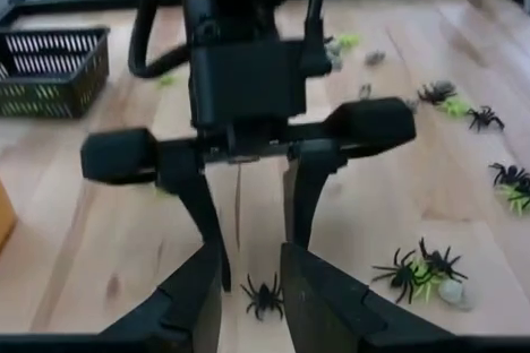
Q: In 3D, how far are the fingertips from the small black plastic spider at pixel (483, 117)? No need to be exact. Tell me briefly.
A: Measured from the fingertips, the small black plastic spider at pixel (483, 117) is 0.33 meters away.
